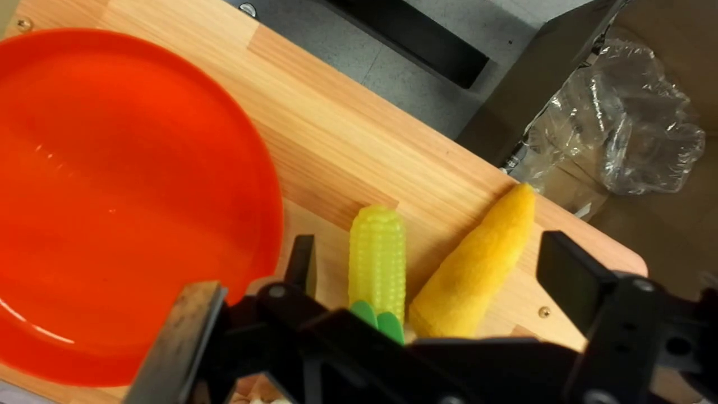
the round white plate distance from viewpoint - Round white plate not found.
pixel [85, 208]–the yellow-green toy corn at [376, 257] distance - 0.164 m.
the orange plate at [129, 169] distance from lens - 0.228 m.
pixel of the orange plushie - [477, 269]
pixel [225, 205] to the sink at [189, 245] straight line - No sink visible.
